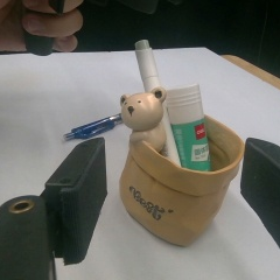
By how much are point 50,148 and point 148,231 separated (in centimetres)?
13.7

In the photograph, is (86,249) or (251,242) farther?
(251,242)

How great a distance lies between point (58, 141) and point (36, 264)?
24.1 centimetres

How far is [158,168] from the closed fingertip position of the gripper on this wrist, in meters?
0.047

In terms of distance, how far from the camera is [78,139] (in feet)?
0.933

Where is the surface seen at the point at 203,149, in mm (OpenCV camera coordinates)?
(47, 7, 184)

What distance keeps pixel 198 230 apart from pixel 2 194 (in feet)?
0.531

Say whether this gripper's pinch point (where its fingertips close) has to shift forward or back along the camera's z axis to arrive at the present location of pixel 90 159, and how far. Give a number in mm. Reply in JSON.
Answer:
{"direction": "back", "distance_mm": 28}

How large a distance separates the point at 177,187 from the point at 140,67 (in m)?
0.090

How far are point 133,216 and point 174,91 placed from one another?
100 millimetres

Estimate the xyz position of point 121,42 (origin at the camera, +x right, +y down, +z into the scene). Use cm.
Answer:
(-7.9, -43.0, 112.0)

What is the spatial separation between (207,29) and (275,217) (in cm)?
144.8

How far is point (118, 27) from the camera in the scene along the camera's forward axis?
107.5 centimetres

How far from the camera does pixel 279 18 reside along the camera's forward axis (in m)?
1.287

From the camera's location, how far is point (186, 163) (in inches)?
7.33

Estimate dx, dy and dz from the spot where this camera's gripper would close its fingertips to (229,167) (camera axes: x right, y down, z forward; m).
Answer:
(0.041, 0.010, 0.037)

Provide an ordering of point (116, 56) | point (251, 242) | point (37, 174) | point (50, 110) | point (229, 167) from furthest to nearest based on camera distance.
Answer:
point (116, 56) > point (50, 110) > point (37, 174) > point (251, 242) > point (229, 167)

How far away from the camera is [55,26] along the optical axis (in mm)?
205

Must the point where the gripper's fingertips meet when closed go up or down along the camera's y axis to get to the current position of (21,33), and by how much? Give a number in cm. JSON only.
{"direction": "up", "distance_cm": 10.1}

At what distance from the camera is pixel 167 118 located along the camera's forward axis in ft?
0.594

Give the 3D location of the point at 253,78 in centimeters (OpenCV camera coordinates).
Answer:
(22.2, -12.0, 48.7)

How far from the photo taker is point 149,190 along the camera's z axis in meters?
0.170

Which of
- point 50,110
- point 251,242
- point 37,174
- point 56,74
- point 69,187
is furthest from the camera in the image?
point 56,74

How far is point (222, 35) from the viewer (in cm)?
139.0

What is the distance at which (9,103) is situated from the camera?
13.02 inches

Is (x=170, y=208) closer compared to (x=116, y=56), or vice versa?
(x=170, y=208)

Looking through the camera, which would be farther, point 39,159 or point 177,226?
point 39,159
